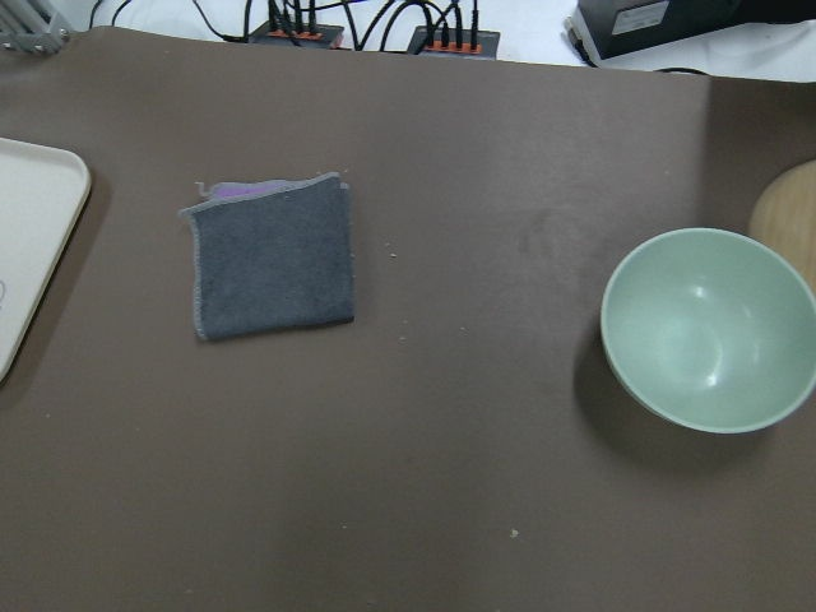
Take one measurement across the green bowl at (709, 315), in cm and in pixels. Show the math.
True size: about 13.1 cm
Edges: (708, 228), (708, 430)
Apparent size = 430 - 228 = 202 px
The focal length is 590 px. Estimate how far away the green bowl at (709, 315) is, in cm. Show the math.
Depth = focal length * true size / apparent size = 590 * 13.1 / 202 = 38.3 cm
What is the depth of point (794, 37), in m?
0.609
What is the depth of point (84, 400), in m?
0.448
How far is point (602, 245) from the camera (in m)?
0.449
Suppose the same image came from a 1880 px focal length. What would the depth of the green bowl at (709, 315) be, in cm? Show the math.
Depth = focal length * true size / apparent size = 1880 * 13.1 / 202 = 121.9 cm
